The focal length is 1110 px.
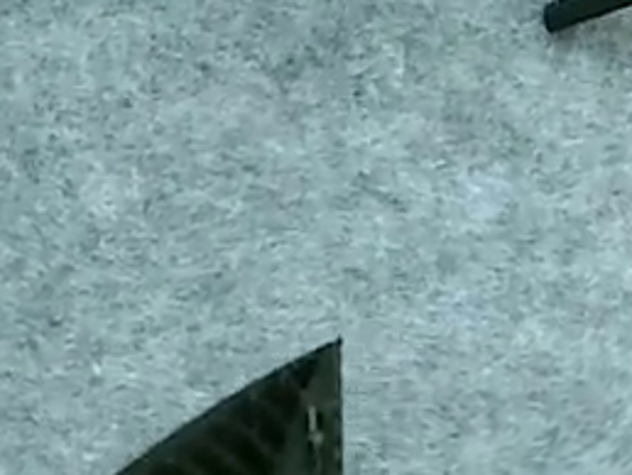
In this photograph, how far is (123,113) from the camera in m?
0.193

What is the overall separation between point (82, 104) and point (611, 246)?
0.095m

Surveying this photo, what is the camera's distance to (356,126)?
0.190 m

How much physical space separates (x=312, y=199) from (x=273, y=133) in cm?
1.4

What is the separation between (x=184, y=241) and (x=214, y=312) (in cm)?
1.5

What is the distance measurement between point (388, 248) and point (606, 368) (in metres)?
0.046

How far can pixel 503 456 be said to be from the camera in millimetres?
212

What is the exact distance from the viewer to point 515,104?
0.185 m

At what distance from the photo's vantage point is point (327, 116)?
0.620ft

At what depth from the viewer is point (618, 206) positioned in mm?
191

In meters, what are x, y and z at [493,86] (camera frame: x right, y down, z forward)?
(0.030, -0.025, 0.184)

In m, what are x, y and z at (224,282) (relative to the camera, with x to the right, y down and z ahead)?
(-0.017, 0.008, 0.205)

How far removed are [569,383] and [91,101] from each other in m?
0.100

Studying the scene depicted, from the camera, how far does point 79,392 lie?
217mm

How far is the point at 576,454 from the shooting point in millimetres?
210

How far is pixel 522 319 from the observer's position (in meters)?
0.201

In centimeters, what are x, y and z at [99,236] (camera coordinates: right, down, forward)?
(-3.9, 0.0, 20.3)

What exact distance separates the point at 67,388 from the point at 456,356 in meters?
0.075
